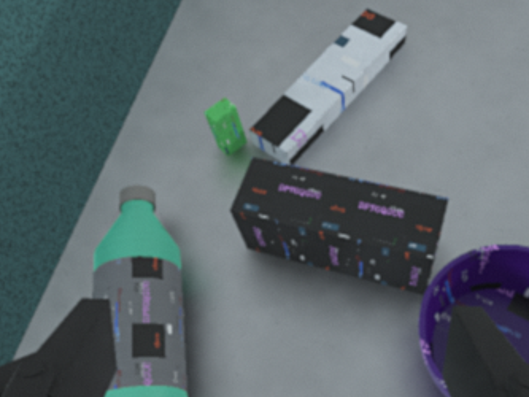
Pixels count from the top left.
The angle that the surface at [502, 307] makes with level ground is 0 deg.
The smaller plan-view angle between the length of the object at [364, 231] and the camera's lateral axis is 20 deg.
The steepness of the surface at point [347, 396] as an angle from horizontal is 0 deg.
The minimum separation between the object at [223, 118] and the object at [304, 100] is 0.6 centimeters.
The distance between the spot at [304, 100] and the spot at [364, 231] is 16.9 centimeters.
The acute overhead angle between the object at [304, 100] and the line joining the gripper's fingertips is 51 deg.
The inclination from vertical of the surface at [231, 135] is 0 deg.
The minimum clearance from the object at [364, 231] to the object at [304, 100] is 3.7 centimeters.
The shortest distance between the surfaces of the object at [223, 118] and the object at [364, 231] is 6.1 centimeters.
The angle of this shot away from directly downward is 32 deg.
